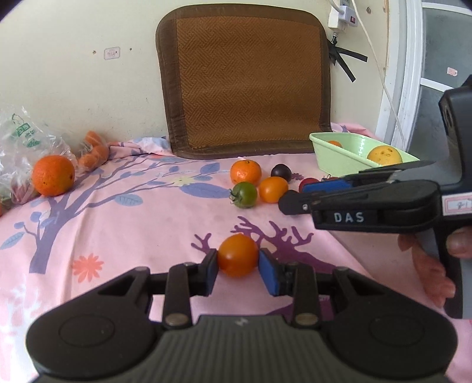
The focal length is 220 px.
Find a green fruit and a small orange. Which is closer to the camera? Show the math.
Green fruit: at (243, 194), depth: about 22.8 cm
Small orange: at (244, 171), depth: about 26.4 cm
Comparison: 22.8 < 26.4
Closer to the camera: green fruit
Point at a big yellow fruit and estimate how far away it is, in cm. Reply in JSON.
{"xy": [384, 154], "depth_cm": 28.6}
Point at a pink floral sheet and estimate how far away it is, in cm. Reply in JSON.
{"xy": [156, 209], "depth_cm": 23.1}
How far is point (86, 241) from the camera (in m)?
0.174
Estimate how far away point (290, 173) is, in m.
0.290
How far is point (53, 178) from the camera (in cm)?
22.5
